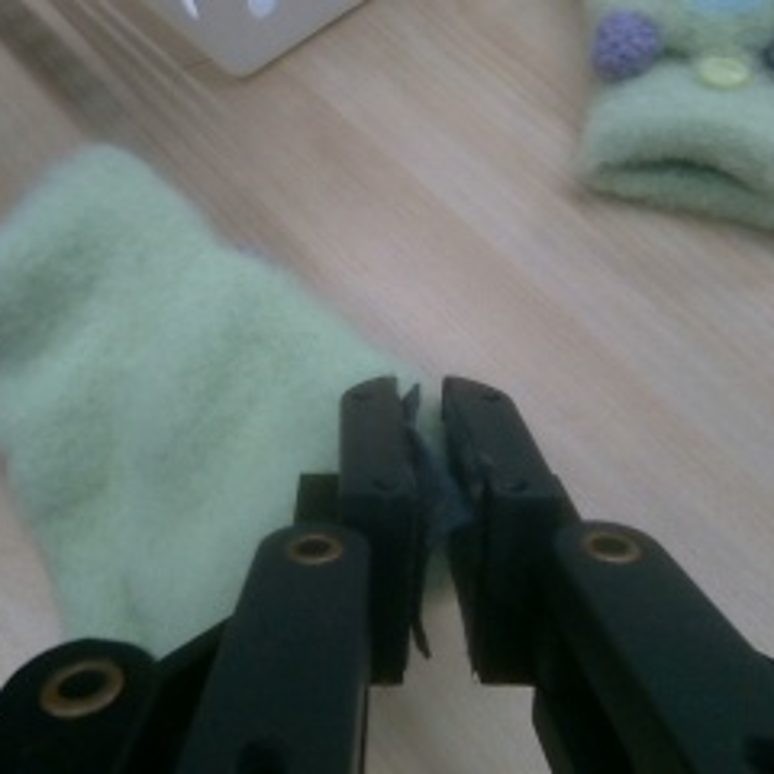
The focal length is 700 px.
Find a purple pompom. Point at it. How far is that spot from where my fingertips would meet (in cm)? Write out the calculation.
Where the fingertips would meet: pixel (408, 427), depth ≈ 11.2 cm
Purple pompom: pixel (627, 46), depth ≈ 16.7 cm
Forward = object depth - fingertip depth = 16.7 - 11.2 = 5.5 cm
Right of the fingertips ≈ 5.7 cm
Down from the fingertips ≈ -8.8 cm
Straight-line distance = sqrt(forward^2 + right^2 + down^2) = sqrt(5.5^2 + 5.7^2 + (-8.8)^2) = 11.8 cm
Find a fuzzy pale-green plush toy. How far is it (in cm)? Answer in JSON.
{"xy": [733, 75], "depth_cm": 16.2}
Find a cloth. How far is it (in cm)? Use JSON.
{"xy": [162, 369], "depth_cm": 10.8}
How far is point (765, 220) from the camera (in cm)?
16.1
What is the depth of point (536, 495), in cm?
7.1
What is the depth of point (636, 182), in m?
0.166
